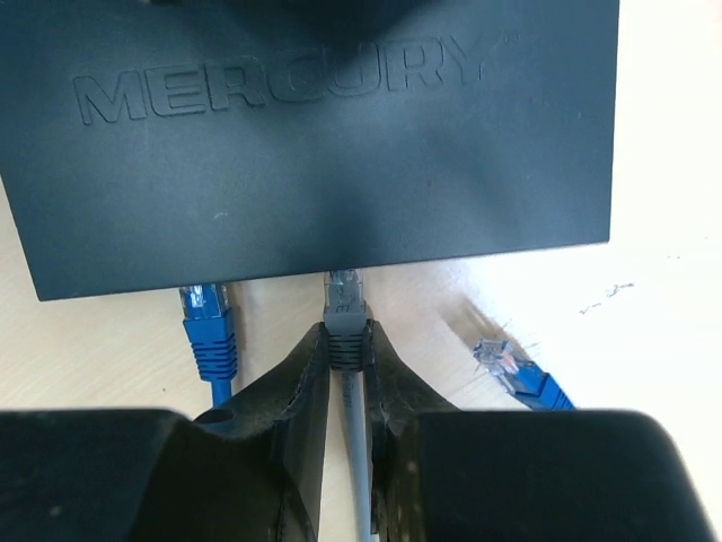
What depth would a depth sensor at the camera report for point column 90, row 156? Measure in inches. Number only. 4.4
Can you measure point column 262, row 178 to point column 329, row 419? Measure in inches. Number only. 3.6
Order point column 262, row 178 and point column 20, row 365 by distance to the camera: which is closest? point column 262, row 178
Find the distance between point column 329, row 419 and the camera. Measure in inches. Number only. 6.3
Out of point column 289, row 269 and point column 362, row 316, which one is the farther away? point column 362, row 316
